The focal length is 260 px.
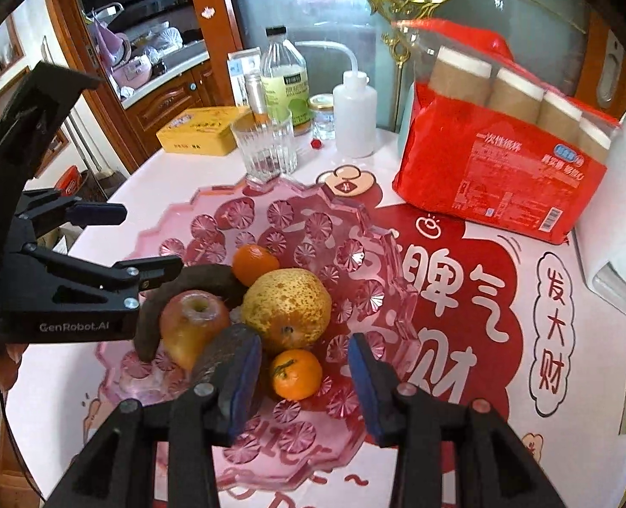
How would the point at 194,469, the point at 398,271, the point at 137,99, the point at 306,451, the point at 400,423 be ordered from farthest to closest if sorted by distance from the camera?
the point at 137,99, the point at 398,271, the point at 306,451, the point at 400,423, the point at 194,469

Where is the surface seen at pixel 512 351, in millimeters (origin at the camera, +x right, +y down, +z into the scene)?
(211, 98, 200)

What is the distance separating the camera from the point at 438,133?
0.218 meters

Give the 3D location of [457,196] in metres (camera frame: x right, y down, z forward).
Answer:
(0.167, -0.069, 0.265)

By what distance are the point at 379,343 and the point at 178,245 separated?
0.717 feet

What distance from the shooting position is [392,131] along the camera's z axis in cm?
43.7

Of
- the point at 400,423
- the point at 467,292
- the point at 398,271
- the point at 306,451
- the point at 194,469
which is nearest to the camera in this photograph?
the point at 194,469

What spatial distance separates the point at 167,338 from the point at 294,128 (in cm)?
36.8

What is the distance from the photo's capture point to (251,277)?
0.757 ft

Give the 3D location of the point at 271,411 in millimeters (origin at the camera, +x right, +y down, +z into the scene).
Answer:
(-32, 124, 176)

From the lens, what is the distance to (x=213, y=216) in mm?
262

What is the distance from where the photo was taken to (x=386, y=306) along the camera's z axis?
18.8cm

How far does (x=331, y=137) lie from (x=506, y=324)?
0.367m

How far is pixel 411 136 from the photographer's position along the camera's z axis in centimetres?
25.1

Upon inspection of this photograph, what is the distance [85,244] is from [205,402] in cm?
47.1

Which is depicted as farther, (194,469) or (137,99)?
(137,99)

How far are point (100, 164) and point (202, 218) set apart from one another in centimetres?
135.3

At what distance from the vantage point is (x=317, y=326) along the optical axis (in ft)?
0.622

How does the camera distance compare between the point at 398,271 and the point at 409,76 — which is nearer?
the point at 398,271

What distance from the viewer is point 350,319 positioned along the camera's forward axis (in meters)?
0.212

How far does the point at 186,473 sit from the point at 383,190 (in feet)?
1.133

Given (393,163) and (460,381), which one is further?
(393,163)

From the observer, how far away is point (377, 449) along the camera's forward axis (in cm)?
17.1
